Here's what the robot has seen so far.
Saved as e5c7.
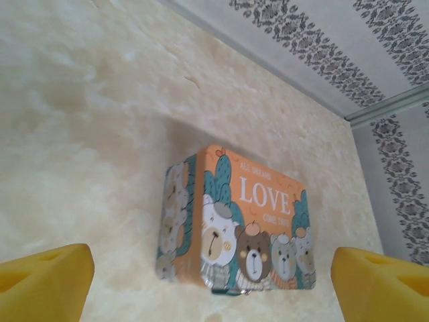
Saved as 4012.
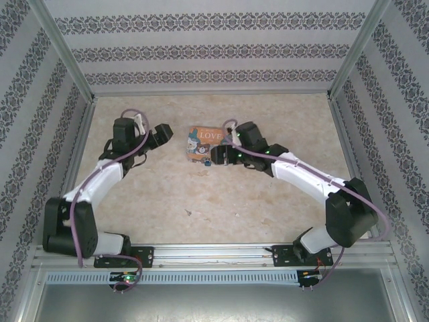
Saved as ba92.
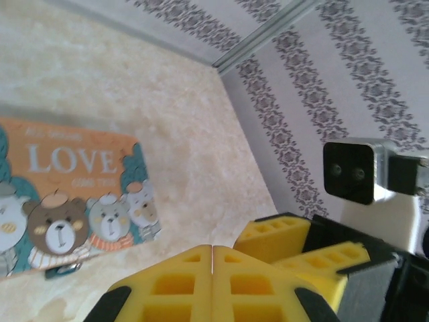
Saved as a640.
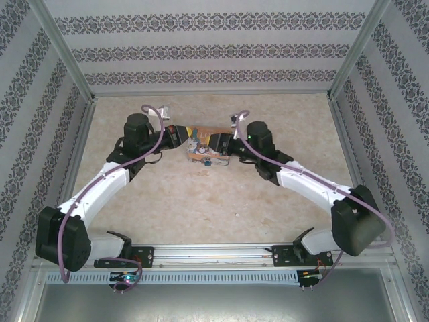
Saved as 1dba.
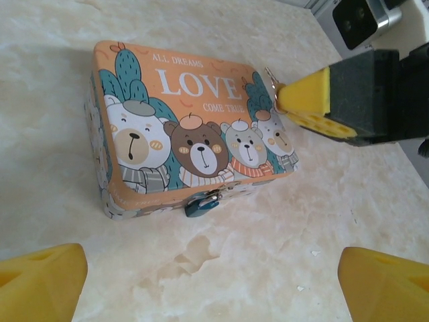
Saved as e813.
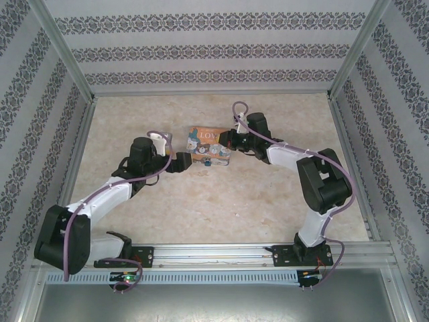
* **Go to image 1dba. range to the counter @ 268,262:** 27.8 centimetres
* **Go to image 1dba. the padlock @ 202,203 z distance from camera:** 23.3 centimetres
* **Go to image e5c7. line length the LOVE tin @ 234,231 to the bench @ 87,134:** 16.8 centimetres
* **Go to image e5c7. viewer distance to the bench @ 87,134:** 25.4 centimetres
